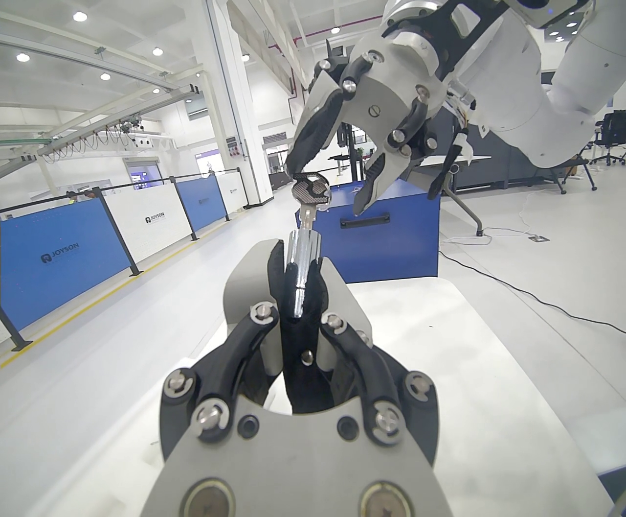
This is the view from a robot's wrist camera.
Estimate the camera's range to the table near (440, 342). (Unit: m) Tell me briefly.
I'd say 0.43 m.

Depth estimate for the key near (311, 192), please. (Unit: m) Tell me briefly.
The depth is 0.14 m.

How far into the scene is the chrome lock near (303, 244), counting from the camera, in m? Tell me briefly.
That's 0.13 m.

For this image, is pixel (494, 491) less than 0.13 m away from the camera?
No.

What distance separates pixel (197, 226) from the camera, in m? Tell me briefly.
The camera is 4.58 m from pixel (197, 226).

